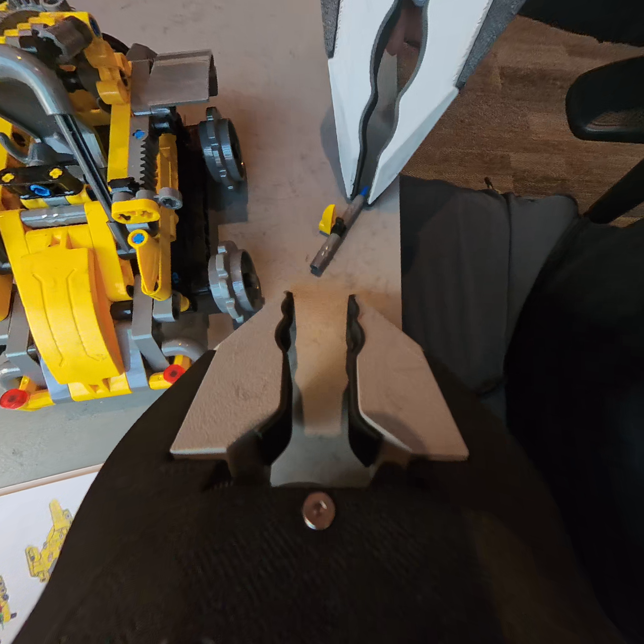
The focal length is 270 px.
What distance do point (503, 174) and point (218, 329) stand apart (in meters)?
1.227

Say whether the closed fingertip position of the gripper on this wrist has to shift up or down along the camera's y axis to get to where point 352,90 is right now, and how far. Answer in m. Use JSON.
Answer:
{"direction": "up", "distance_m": 0.101}

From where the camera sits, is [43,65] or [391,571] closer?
[391,571]

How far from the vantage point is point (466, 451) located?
0.208 ft

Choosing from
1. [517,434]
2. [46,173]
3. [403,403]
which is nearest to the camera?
[403,403]

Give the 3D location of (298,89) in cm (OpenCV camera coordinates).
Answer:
(-1.7, -16.5, 19.1)

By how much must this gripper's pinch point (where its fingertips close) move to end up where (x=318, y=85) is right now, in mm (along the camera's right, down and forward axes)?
(-2, -153, 40)

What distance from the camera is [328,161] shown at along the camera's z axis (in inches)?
6.99

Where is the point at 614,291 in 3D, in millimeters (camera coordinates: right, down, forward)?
(197, -21, 182)

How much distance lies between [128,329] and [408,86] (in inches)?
6.61

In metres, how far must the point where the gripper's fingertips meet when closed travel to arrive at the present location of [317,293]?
0.005

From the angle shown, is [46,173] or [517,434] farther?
[517,434]

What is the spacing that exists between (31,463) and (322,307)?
164mm

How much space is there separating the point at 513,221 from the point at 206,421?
0.320 metres

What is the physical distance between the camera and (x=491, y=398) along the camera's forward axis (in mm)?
239

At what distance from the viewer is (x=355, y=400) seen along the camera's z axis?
0.076 meters

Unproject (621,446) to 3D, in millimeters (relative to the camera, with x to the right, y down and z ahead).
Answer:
(171, 71, 154)

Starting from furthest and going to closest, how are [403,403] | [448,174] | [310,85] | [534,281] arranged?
[448,174], [534,281], [310,85], [403,403]

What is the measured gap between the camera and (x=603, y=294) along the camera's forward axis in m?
0.188

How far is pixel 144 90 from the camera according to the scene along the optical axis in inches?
4.66

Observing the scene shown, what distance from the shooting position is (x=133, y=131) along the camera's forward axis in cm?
11.3

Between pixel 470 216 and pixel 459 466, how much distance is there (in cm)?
28.1

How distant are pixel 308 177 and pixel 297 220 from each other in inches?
1.25

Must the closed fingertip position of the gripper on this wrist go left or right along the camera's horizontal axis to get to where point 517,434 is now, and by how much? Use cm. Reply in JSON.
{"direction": "right", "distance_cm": 16.1}

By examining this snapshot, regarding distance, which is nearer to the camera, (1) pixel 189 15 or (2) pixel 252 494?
(2) pixel 252 494

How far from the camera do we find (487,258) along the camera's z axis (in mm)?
260

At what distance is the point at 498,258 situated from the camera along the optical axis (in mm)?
260
